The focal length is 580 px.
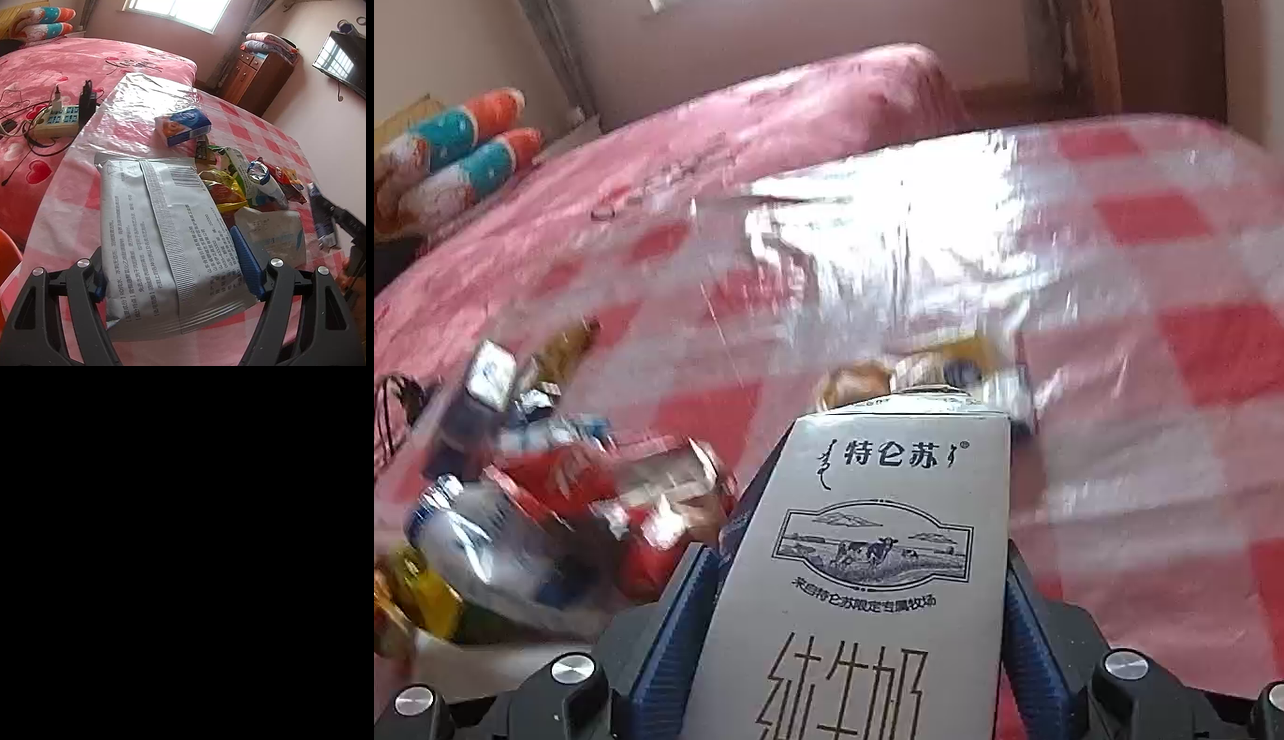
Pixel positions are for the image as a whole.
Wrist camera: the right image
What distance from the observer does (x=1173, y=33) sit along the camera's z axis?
1066mm

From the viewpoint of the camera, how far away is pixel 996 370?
0.647ft

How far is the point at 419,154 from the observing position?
1.525 meters

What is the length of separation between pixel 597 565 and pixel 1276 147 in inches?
54.18

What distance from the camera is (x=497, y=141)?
1837mm

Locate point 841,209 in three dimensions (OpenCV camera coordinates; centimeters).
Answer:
(0.7, -10.5, 37.1)

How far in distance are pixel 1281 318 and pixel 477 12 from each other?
3346mm

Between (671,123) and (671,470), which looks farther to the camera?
(671,123)

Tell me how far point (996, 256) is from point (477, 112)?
2231 millimetres

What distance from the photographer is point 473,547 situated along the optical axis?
159 millimetres

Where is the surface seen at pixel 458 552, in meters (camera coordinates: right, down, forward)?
(-0.123, 0.057, 0.155)

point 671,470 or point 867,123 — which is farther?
point 867,123

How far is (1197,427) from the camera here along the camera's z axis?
0.163 m

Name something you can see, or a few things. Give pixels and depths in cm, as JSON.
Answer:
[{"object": "table", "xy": [1274, 390], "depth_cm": 16.0}, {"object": "yellow snack packet", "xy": [937, 372], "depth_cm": 20.6}, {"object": "grey milk carton", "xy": [853, 679], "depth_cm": 8.7}]

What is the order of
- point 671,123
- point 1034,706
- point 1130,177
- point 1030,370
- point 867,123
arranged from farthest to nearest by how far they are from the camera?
point 671,123 > point 867,123 > point 1130,177 > point 1030,370 > point 1034,706

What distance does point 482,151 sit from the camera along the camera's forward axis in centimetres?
177.4

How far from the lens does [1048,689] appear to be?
7.0 cm

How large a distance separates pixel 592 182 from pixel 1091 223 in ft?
4.062
